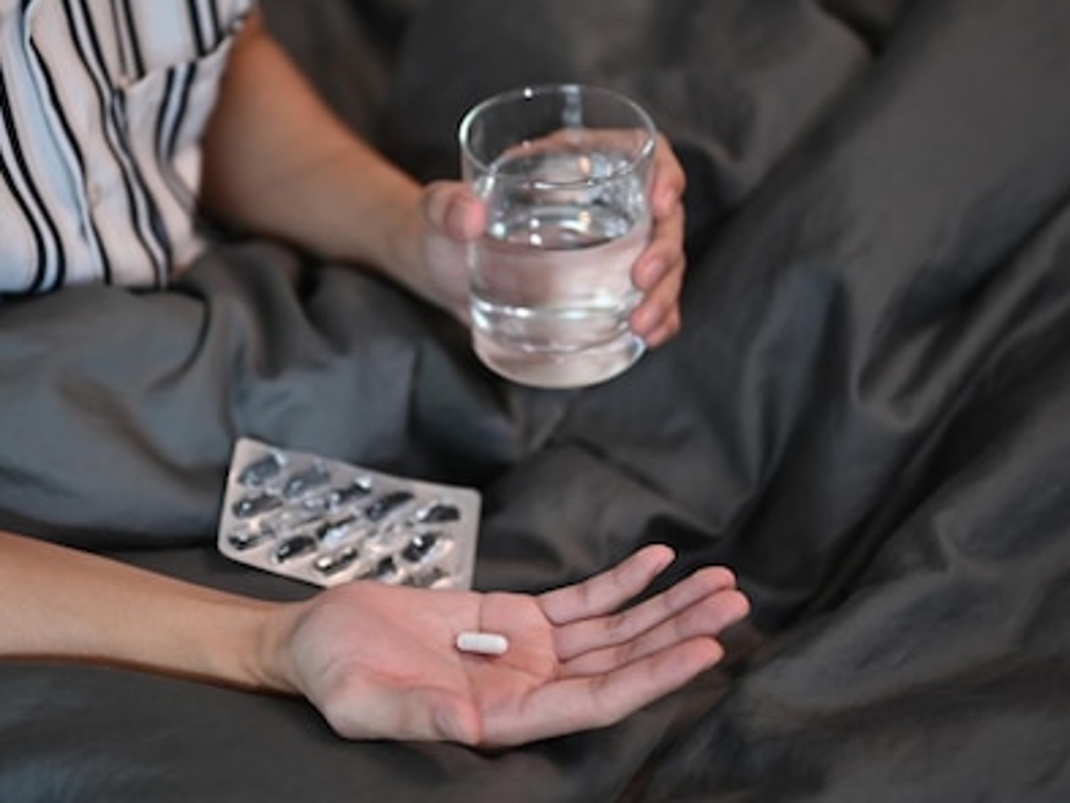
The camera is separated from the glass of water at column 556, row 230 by 43 inches.
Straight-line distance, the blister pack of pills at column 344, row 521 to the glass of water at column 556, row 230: 5 inches.
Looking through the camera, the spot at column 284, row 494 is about 43 inches away.
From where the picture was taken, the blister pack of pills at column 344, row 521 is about 43 inches away.
